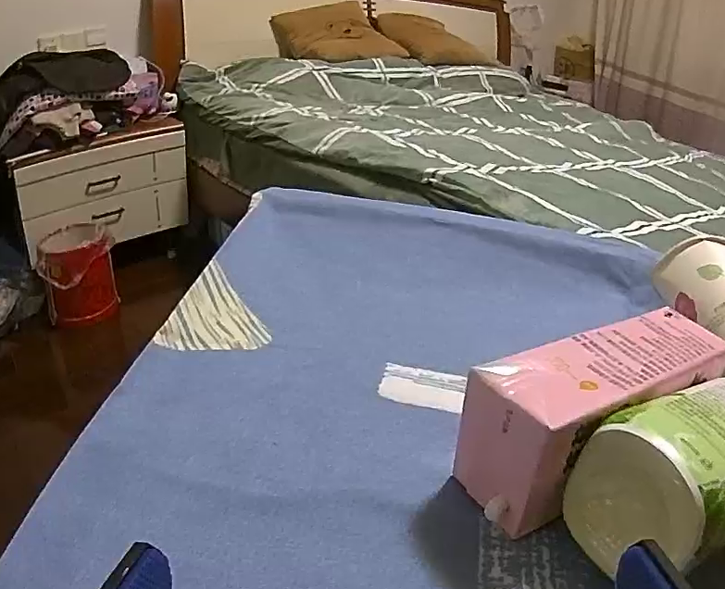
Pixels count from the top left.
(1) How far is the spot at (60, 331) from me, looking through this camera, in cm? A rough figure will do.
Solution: 159 centimetres
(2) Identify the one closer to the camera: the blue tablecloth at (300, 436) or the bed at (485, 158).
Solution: the blue tablecloth
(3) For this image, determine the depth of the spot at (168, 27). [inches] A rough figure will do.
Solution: 75 inches
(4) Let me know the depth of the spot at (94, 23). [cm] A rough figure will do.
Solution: 178 centimetres
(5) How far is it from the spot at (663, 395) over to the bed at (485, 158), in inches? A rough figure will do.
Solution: 46 inches
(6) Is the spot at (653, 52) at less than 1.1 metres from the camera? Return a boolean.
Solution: false
